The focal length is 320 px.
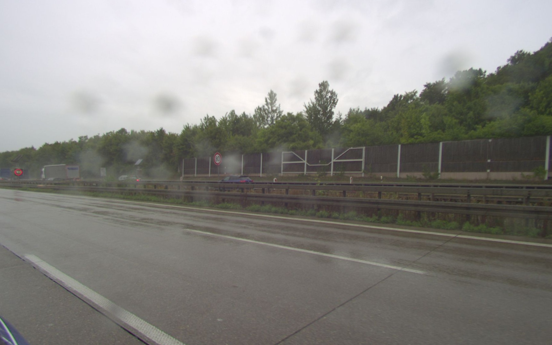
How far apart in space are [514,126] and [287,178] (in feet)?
81.1

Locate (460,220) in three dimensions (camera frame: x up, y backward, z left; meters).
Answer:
(-1.30, -9.21, -5.15)

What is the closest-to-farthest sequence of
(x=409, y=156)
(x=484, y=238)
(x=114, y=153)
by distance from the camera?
1. (x=484, y=238)
2. (x=409, y=156)
3. (x=114, y=153)

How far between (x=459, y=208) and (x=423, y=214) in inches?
76.6

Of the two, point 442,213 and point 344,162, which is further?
point 344,162

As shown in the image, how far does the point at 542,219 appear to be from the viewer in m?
8.75

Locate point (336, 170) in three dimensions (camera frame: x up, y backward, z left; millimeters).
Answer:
(208, -39592, -7380)

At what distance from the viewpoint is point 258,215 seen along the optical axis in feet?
39.7

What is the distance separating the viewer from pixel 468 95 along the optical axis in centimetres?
3867

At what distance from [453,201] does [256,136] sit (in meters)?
51.5

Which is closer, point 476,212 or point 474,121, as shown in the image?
point 476,212

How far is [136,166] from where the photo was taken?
232 feet

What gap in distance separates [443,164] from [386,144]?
20.5 ft

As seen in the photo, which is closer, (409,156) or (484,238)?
(484,238)

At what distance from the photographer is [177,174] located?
61879mm

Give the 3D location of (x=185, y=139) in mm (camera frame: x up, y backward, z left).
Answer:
(6064, -60603, 17340)

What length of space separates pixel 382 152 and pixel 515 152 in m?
11.6

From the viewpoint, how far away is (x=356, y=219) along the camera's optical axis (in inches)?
419

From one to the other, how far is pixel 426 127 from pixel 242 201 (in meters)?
26.2

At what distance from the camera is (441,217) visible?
32.0ft

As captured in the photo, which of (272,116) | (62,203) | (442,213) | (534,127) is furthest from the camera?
(272,116)

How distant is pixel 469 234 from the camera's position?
886cm

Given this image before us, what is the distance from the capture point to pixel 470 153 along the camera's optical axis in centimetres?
3083
